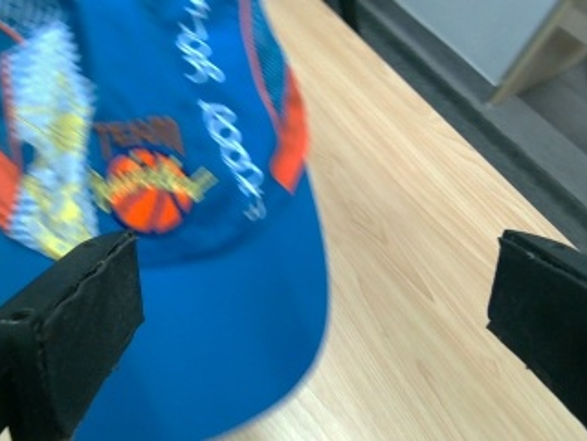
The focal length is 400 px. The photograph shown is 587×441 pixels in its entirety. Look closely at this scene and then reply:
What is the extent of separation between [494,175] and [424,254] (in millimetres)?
156

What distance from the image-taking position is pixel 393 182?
0.460 metres

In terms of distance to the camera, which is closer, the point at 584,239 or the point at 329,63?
the point at 329,63

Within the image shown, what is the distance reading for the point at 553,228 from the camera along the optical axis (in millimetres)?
460

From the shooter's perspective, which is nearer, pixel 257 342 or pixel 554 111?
pixel 257 342

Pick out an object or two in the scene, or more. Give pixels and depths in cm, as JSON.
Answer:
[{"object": "brim", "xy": [195, 366], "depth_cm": 15.4}]

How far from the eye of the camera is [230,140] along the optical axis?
0.168 metres

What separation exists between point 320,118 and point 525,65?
1.191m

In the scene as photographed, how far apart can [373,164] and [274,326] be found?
33.4cm

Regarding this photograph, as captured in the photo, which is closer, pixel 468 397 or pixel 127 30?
pixel 127 30

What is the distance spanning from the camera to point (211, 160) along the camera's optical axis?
0.528ft

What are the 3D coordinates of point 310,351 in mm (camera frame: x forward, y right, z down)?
(177, 8, 58)

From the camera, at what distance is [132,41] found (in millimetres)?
147

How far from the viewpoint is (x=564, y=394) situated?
2.88 inches

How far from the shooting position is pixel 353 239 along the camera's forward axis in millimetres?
412

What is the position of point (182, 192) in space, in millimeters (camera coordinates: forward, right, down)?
(154, -43, -11)

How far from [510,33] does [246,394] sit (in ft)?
4.945

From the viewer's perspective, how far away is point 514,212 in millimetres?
463
